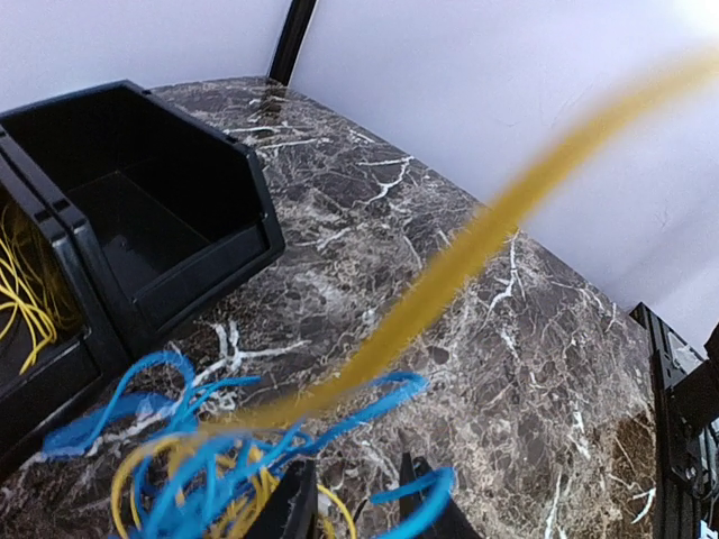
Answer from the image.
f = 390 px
(1) Relative to the gripper in the camera image, which side does the marble leave unoccupied, left or right?
Solution: Left.
(2) If I nudge the marble horizontally to increase its separation from the gripper, does it move left or right?
Solution: Right.
